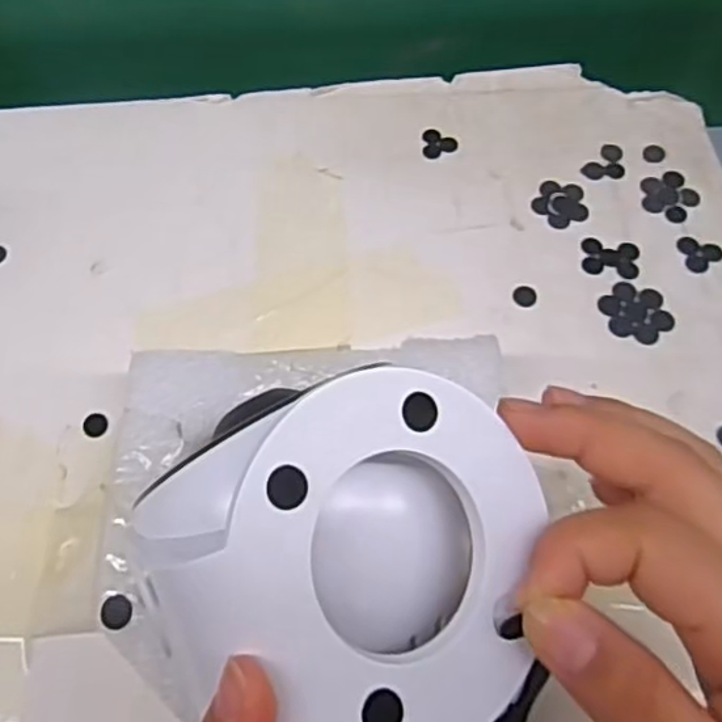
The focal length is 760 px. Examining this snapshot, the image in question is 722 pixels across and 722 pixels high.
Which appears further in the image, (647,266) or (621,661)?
(647,266)

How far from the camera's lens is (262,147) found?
0.39 metres

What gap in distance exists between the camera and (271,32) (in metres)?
1.27

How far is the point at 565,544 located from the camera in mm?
204

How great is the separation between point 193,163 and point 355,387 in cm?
23.4

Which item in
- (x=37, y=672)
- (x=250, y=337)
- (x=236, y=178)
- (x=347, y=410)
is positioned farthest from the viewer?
(x=236, y=178)

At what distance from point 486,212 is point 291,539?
0.766ft

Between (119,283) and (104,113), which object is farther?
(104,113)

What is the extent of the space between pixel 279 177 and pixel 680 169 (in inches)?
7.90

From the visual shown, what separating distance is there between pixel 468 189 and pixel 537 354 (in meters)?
0.09

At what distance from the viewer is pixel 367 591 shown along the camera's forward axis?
0.21 m

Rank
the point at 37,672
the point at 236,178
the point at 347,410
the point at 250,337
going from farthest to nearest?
the point at 236,178
the point at 250,337
the point at 37,672
the point at 347,410

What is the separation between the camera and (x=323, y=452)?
19.2 centimetres

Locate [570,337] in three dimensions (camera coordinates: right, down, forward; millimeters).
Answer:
(91, -14, 351)

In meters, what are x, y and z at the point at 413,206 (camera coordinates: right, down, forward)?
(0.026, -0.079, 0.376)

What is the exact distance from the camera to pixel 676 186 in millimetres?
383

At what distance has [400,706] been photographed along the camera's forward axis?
0.647 ft

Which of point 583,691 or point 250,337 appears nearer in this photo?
point 583,691

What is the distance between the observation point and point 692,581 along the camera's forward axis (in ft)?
0.63

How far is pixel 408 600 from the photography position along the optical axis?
21.6cm

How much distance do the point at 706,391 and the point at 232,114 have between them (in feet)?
0.86

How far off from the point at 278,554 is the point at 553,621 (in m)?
0.07

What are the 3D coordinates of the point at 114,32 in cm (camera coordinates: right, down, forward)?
(-44.9, -59.7, 124.9)
